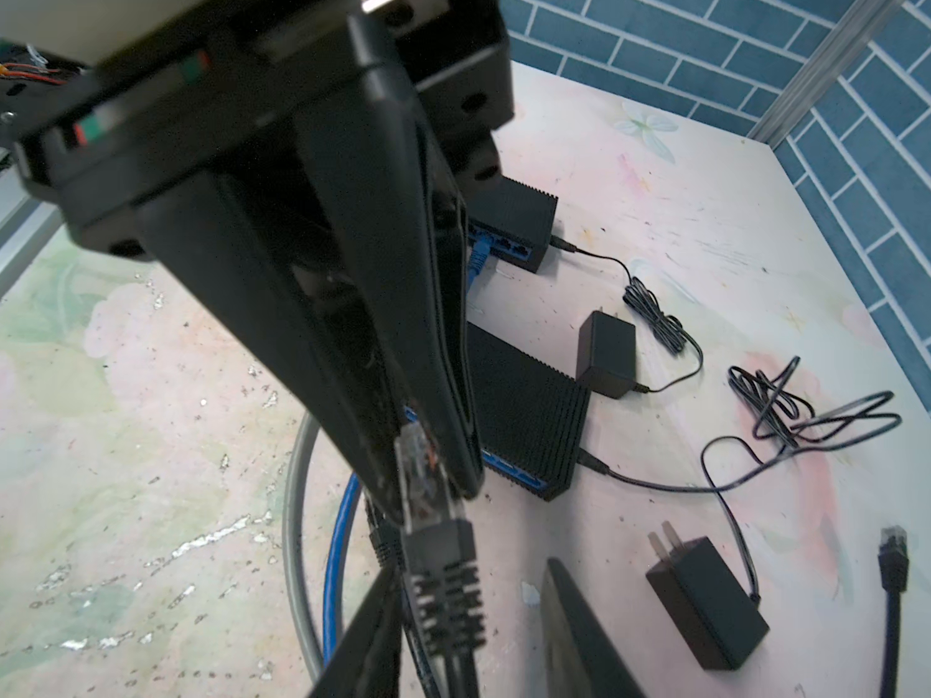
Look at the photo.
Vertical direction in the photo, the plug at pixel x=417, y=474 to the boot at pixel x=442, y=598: down.
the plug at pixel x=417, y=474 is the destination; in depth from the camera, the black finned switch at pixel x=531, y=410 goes closer
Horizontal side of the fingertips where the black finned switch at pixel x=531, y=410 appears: right
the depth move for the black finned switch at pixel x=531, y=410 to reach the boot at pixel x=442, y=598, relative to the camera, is closer
